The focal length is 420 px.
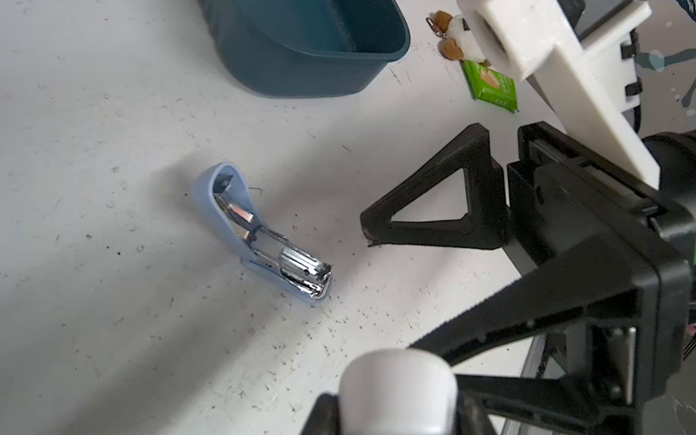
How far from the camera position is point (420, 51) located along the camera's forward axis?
48.6 centimetres

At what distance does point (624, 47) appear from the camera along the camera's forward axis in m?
0.140

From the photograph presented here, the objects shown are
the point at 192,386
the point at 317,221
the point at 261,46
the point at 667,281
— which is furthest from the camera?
the point at 317,221

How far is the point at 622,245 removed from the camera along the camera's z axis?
0.115m

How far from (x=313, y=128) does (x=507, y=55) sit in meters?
0.238

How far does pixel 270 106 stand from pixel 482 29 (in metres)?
0.227

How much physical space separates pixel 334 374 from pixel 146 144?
17.8 cm

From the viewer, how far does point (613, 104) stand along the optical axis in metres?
0.130

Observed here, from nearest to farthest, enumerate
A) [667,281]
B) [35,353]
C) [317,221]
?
[667,281], [35,353], [317,221]

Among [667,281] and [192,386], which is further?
[192,386]

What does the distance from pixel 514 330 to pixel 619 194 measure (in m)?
0.058

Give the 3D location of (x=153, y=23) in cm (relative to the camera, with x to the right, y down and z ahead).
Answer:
(-14.2, -13.5, 32.0)

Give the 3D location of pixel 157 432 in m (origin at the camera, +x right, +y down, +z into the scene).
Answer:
(-0.088, 0.094, 0.225)

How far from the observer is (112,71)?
28.9 centimetres

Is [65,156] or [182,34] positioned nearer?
[65,156]

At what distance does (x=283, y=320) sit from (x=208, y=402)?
0.186 feet

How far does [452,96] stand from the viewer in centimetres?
47.8

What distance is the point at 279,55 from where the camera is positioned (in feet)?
0.957

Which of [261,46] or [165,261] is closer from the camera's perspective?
[165,261]

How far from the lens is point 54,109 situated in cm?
26.3

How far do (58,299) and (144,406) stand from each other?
6.4cm

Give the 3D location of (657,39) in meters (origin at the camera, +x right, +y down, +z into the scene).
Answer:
(0.421, -0.225, 0.515)

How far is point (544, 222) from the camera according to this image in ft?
0.611
